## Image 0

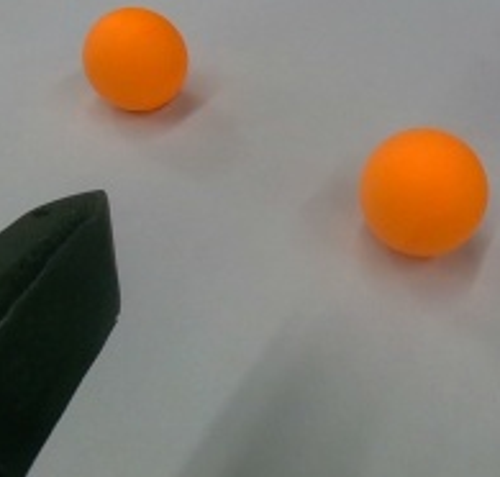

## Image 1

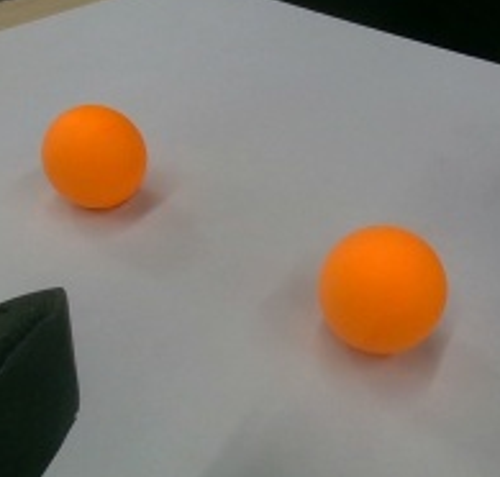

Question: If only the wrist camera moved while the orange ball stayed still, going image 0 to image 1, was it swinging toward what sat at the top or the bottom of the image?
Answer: the top

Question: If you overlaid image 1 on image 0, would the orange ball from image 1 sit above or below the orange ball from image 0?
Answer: below

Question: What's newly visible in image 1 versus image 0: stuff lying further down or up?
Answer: up

